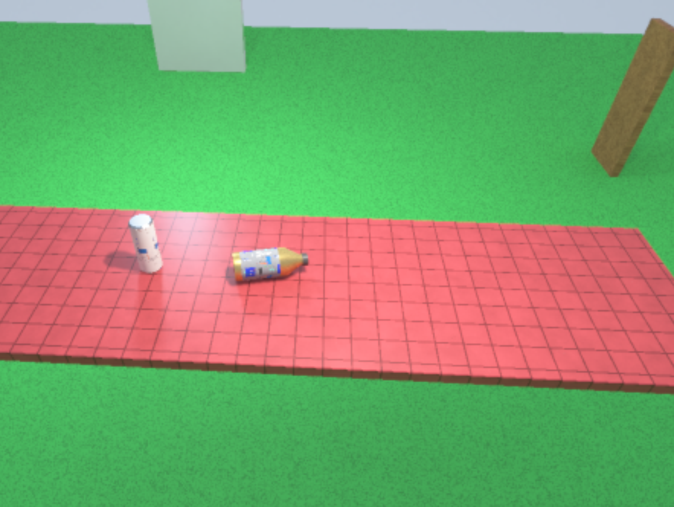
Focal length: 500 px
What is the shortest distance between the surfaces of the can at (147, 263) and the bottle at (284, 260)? ~6.7 inches.
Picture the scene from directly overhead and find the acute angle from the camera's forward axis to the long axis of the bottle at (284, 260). ~73°.
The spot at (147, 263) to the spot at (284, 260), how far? ~12.5 inches.
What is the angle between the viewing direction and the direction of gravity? ~51°.
